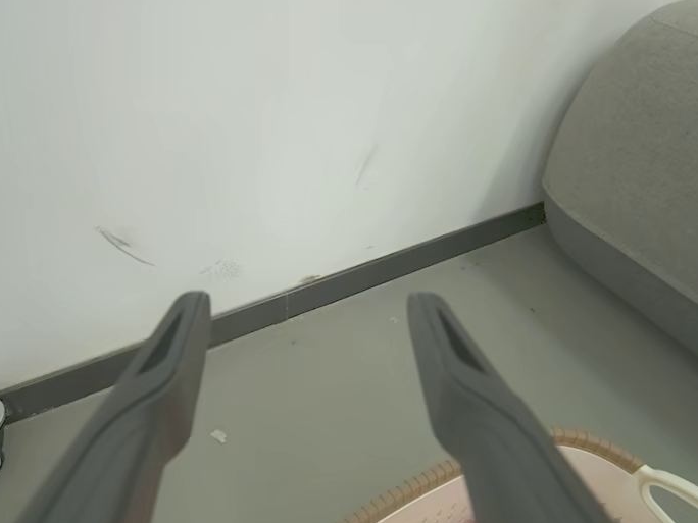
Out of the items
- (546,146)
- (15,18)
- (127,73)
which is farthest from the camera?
(546,146)

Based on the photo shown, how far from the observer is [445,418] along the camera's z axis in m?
0.083

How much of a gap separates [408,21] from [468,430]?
1.446 ft

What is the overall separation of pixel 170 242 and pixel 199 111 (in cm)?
13.2

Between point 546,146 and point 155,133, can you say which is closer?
point 155,133

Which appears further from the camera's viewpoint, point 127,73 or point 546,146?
point 546,146

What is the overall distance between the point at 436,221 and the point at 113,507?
61.2cm

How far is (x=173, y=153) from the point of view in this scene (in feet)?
1.354

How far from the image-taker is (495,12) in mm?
484

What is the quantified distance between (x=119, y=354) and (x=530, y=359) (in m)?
0.452

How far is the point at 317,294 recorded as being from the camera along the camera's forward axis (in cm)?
61.8

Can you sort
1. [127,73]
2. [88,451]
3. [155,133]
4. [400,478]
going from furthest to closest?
[400,478], [155,133], [127,73], [88,451]

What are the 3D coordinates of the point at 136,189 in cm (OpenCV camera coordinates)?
(-18.0, -6.1, 41.6)

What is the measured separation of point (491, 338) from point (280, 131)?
1.146 ft

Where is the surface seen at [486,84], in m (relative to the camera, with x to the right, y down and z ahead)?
(0.148, -0.190, 0.540)

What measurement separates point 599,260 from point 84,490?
649 mm

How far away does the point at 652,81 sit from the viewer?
48.9 cm

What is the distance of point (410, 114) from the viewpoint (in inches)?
20.30

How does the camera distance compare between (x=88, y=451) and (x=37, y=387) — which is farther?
(x=37, y=387)

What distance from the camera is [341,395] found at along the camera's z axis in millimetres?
543

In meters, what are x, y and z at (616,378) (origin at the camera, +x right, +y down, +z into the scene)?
(0.298, 0.131, 0.579)

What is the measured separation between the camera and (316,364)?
0.570 meters

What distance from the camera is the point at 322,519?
44.8 cm
